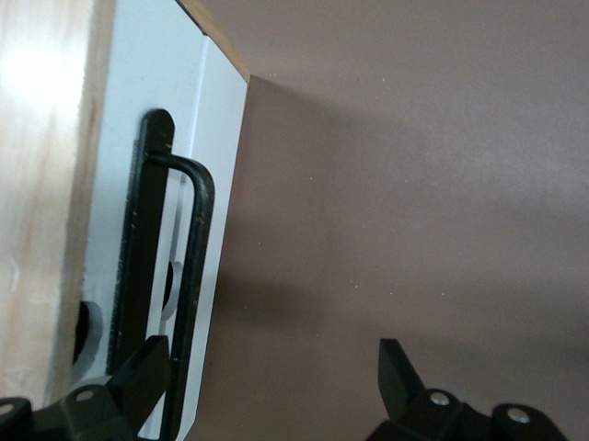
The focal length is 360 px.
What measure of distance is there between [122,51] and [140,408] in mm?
135

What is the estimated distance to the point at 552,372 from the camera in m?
0.316

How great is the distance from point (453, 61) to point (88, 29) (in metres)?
0.283

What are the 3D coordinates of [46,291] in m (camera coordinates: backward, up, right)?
(-0.131, -0.025, -0.093)

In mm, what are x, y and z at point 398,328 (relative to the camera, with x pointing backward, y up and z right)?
(-328, -96, 93)

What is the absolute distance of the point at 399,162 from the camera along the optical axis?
315 mm

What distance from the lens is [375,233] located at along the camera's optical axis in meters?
0.323

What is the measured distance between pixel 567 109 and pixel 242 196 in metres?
0.288

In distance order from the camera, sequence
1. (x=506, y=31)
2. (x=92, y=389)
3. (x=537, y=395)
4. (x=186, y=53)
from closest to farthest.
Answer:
(x=92, y=389)
(x=186, y=53)
(x=506, y=31)
(x=537, y=395)

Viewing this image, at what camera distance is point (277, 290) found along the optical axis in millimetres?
337

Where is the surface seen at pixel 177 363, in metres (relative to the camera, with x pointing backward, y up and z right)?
(-0.180, -0.071, -0.061)

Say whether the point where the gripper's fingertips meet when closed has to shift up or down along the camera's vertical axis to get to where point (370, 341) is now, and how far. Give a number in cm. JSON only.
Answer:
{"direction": "down", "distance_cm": 4.7}

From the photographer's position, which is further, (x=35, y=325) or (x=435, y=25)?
(x=435, y=25)

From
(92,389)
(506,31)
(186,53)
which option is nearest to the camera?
(92,389)

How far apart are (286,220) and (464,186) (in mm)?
160

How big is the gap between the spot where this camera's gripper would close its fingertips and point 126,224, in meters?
0.093

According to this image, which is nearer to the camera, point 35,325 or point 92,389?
point 92,389

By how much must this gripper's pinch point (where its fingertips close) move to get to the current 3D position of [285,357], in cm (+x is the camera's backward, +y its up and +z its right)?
(-17.8, -6.6, -0.1)

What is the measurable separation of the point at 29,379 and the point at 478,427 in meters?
0.157

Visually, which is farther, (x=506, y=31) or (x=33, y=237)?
(x=506, y=31)

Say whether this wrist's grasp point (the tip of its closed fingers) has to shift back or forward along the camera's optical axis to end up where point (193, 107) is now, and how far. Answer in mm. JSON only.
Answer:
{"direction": "forward", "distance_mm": 47}

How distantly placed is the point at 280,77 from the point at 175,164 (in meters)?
0.186

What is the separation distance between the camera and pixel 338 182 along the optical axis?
32.2 centimetres

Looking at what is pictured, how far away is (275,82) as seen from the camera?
32.0 centimetres

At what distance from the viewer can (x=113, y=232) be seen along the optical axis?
15.8 cm

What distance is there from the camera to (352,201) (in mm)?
323

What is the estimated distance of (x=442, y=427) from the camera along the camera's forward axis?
9.2cm
